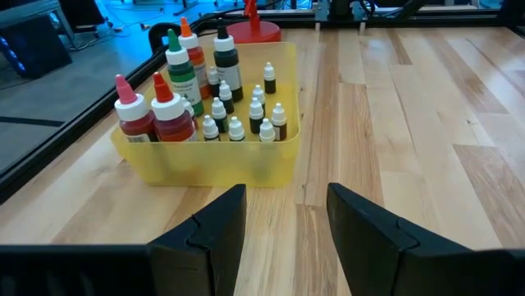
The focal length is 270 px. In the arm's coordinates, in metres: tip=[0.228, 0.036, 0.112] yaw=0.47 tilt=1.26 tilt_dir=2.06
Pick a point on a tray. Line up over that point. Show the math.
Tray: at (205, 164)
Going straight down, the gripper lands: below the picture
Error right in the picture: about -0.073 m
Error up in the picture: about 0.119 m
Picture right, in the arm's axes = (cos(yaw), sin(yaw)) = (cos(0.47), sin(0.47)) = (0.892, 0.453)
Picture up, in the arm's axes = (-sin(yaw), cos(yaw)) = (-0.453, 0.892)
Move = error right * picture right + error up * picture up = -0.073 * (0.892, 0.453) + 0.119 * (-0.453, 0.892) = (-0.119, 0.073) m
Goal = tip + move = (0.228, 0.036) + (-0.119, 0.073) = (0.109, 0.109) m
Distance to move = sqrt((-0.119)^2 + 0.073^2) = 0.140 m
Lined up already (within 0.02 m)? 0.140 >= 0.02, so no
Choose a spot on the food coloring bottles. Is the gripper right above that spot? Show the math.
Food coloring bottles: at (219, 113)
Going straight down, the gripper lands: below the picture
Error right in the picture: about -0.072 m
Error up in the picture: about 0.217 m
Picture right, in the arm's axes = (cos(yaw), sin(yaw)) = (cos(0.47), sin(0.47)) = (0.892, 0.453)
Picture up, in the arm's axes = (-sin(yaw), cos(yaw)) = (-0.453, 0.892)
Move = error right * picture right + error up * picture up = -0.072 * (0.892, 0.453) + 0.217 * (-0.453, 0.892) = (-0.163, 0.161) m
Goal = tip + move = (0.228, 0.036) + (-0.163, 0.161) = (0.065, 0.197) m
Distance to move = sqrt((-0.163)^2 + 0.161^2) = 0.229 m
Lined up (within 0.02 m)? 0.229 >= 0.02, so no
